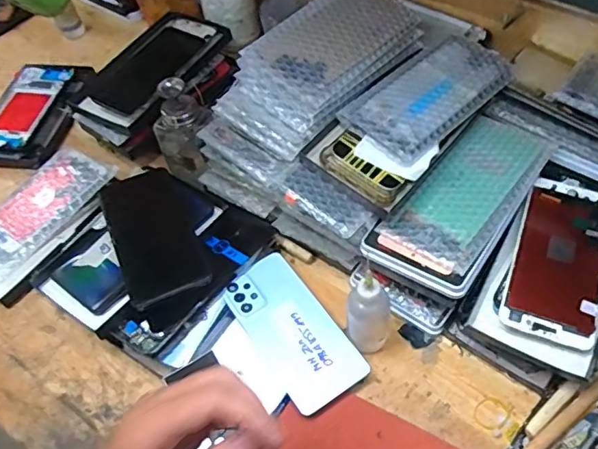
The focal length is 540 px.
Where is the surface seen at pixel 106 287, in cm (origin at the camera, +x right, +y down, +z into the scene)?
(-17.8, 6.0, 51.3)

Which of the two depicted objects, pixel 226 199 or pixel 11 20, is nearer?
pixel 226 199

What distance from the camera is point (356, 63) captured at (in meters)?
0.50

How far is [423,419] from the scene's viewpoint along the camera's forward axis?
445 millimetres

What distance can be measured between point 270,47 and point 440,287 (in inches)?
10.18

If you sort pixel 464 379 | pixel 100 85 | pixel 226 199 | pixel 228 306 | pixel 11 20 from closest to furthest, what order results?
1. pixel 464 379
2. pixel 228 306
3. pixel 226 199
4. pixel 100 85
5. pixel 11 20

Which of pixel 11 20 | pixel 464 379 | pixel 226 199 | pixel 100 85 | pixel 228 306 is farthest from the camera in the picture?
pixel 11 20

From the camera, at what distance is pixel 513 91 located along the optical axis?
514 millimetres

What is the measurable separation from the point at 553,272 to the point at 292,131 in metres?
0.26

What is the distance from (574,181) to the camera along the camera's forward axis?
499mm

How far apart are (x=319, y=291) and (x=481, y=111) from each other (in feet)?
0.78

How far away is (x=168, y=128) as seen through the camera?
59.8cm

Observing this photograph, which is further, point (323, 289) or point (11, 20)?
point (11, 20)

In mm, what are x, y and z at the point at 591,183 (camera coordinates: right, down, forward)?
(276, -38, 498)

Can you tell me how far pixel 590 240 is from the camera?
1.509ft

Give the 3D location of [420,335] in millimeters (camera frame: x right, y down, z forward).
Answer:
(113, 102, 489)

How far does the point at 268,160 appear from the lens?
51.1 cm

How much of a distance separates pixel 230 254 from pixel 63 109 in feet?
1.12

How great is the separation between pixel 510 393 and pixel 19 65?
76.3cm

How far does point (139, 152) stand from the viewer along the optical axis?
0.65 meters

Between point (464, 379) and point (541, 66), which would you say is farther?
point (541, 66)

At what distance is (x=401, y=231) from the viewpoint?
469 mm

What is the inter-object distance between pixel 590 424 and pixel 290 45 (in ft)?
1.34
